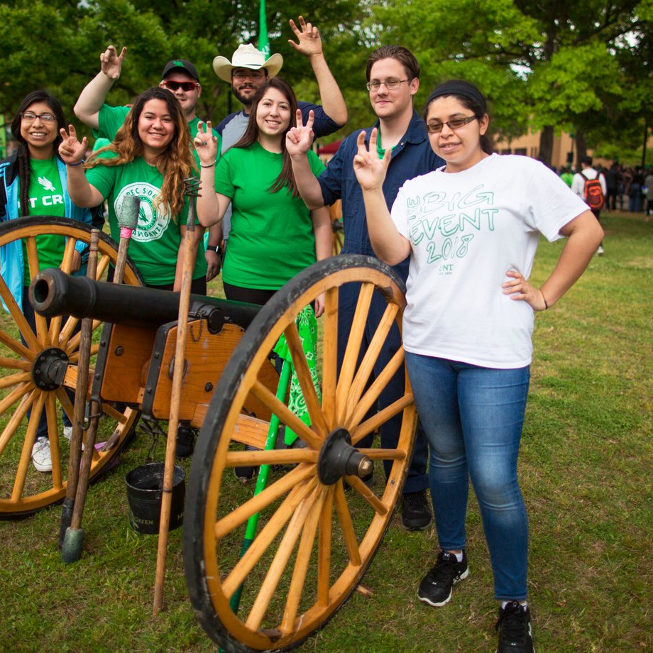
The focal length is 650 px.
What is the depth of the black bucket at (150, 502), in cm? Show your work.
Endpoints: (155, 462), (155, 534)
True size ≈ 31.6 cm
Size in pixels = 534 − 462 = 72 px
Distance from the camera = focal length × true size / size in pixels = 650 × 31.6 / 72 = 285.3 cm
